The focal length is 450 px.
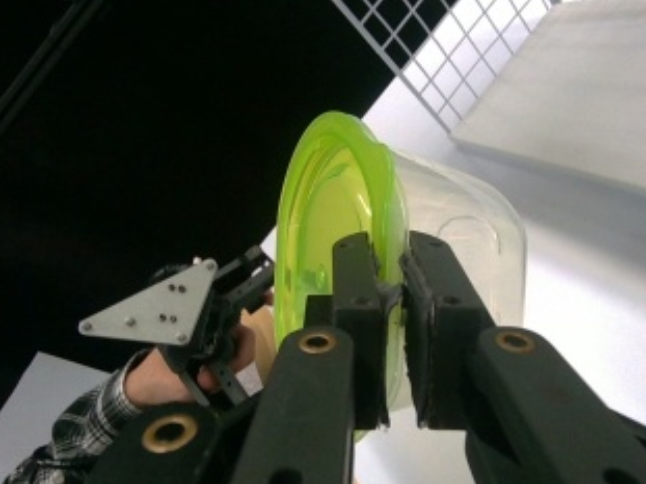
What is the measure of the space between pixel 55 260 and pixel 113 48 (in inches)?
21.37

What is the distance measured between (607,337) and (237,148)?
1.124 metres

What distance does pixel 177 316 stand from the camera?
11.97 inches

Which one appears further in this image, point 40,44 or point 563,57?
point 40,44

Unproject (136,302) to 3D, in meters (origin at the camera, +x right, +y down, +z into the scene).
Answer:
(-0.124, 0.040, 0.307)

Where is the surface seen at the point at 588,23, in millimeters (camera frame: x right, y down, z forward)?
(206, -169, 338)

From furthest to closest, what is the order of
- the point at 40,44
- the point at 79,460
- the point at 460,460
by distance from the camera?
the point at 40,44
the point at 79,460
the point at 460,460

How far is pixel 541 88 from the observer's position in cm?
33.9

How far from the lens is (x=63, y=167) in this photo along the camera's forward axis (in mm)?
1098

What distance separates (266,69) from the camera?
118.6cm

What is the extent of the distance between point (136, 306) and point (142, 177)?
3.132 ft

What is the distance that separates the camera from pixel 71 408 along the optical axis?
0.466m

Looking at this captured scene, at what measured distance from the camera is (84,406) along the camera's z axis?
454mm

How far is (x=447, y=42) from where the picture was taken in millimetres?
514

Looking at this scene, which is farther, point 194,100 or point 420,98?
point 194,100

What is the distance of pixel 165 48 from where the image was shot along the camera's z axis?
1.082 meters

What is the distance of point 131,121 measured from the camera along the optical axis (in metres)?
1.116

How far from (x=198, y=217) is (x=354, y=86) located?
57.3 centimetres

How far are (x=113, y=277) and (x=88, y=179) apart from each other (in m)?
0.272

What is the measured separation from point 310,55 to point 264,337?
0.960 m

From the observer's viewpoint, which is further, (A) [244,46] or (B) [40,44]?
(A) [244,46]

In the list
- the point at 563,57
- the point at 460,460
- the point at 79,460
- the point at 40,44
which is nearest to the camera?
the point at 460,460

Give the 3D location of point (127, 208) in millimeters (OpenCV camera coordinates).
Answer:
(-502, -86, 1191)
